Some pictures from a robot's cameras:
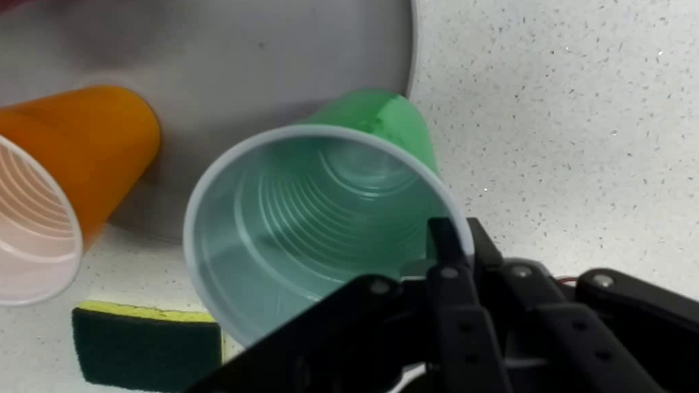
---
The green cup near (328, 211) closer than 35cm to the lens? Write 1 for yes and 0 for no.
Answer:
1
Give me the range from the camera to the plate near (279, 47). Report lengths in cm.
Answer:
around 29.0cm
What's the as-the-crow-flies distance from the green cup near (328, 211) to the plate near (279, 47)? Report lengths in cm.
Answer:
around 12.0cm
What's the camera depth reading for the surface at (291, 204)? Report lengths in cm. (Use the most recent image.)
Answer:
around 20.5cm
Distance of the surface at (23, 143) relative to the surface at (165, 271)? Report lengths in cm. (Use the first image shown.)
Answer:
around 17.6cm
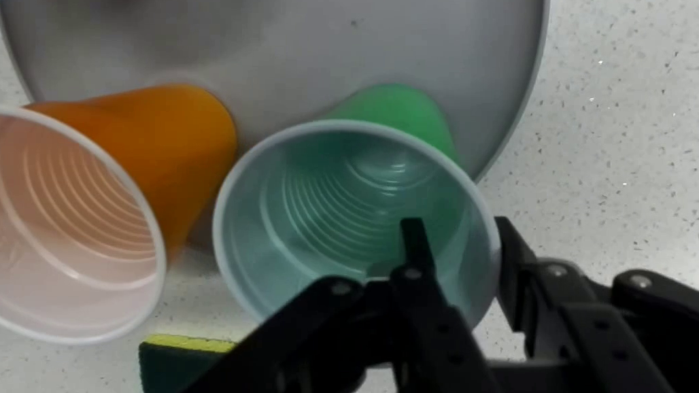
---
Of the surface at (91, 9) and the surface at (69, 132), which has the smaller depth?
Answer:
the surface at (69, 132)
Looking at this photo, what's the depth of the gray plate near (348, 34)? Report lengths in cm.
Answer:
around 24.8cm
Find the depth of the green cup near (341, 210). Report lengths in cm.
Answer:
around 21.9cm
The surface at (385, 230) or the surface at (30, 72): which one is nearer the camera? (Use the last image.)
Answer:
the surface at (385, 230)
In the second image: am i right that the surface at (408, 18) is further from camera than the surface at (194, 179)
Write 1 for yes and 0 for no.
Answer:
1
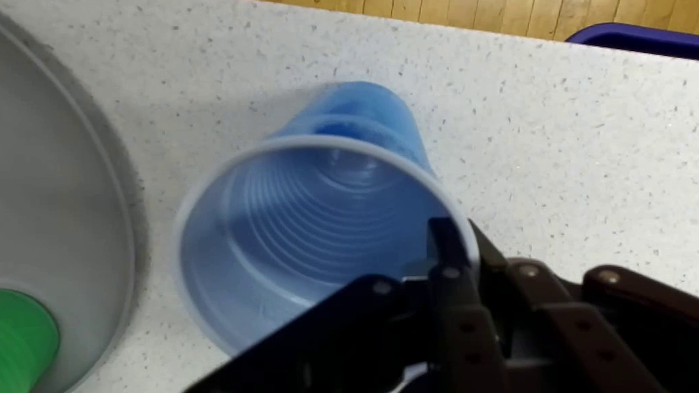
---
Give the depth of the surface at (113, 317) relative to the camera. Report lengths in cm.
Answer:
around 29.0cm
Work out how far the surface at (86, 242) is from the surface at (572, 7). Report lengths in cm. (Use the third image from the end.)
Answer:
around 27.4cm
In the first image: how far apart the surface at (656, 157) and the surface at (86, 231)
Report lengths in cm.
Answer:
around 31.6cm
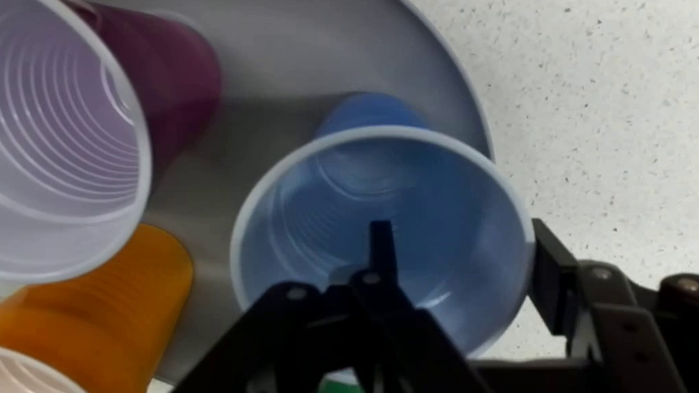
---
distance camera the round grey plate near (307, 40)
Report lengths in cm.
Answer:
around 24.2cm
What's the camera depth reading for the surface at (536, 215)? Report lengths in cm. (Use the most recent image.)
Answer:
around 27.2cm
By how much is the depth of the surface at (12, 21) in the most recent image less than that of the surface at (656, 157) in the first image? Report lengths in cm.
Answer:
12.1cm
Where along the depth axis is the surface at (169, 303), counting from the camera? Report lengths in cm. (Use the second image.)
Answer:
around 32.4cm
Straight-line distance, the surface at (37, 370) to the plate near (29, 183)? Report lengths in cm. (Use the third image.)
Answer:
around 10.4cm
